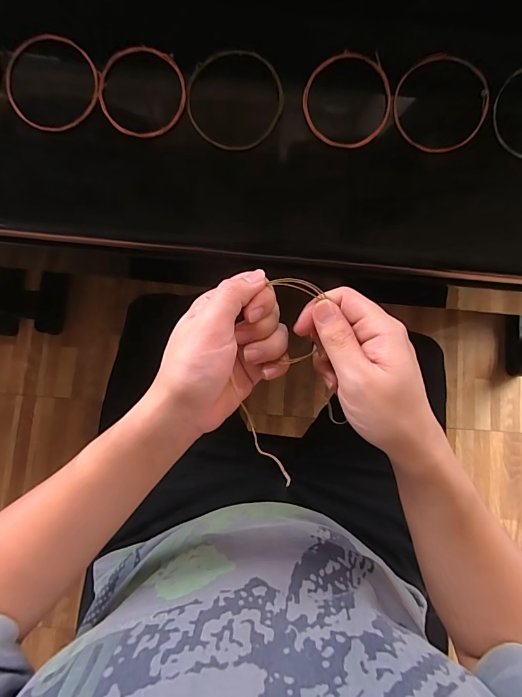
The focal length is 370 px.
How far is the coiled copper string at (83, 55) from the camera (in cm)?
29.1
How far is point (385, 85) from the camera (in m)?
0.289
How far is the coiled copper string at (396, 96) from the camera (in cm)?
29.8
